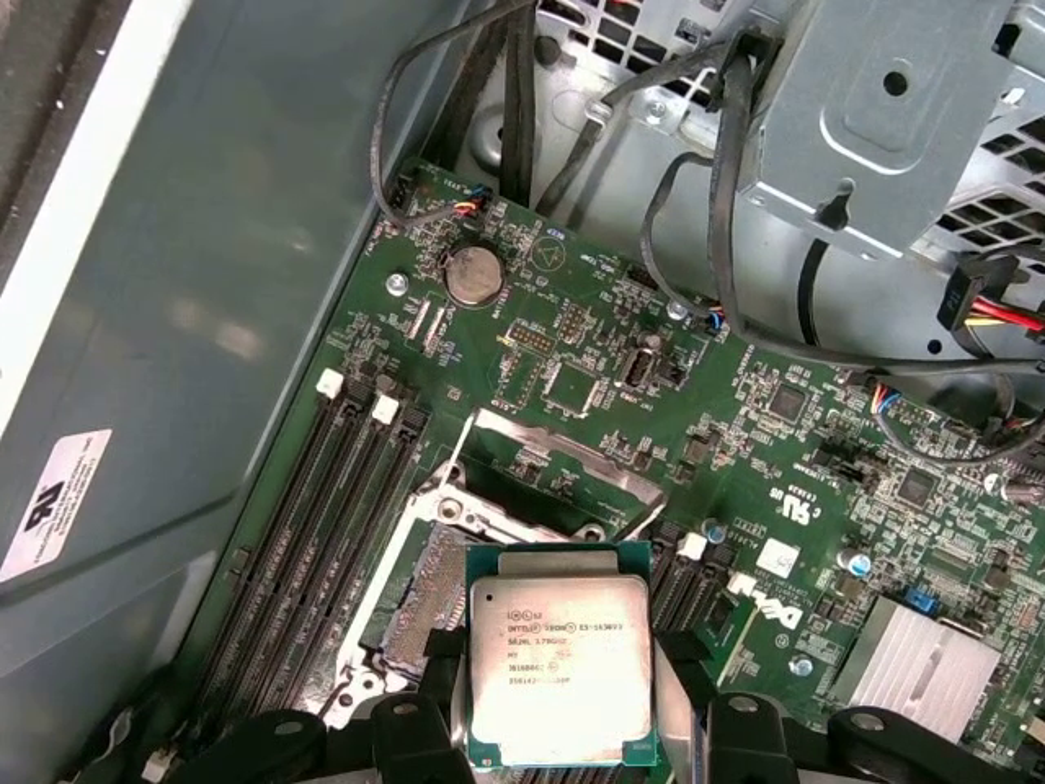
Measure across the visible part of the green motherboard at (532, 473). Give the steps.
Real span: about 27.0 cm
Endpoints: (265, 465), (996, 489)
Apparent span = sqrt((996 - 265)^2 + (489 - 465)^2) = 731 px
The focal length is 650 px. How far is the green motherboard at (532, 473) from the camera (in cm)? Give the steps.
Depth = focal length * real span / apparent span = 650 * 27.0 / 731 = 24.0 cm
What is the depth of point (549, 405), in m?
0.234
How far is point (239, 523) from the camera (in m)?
0.233
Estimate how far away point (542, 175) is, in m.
0.246
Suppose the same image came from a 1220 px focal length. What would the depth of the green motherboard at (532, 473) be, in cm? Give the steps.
Depth = focal length * real span / apparent span = 1220 * 27.0 / 731 = 45.1 cm
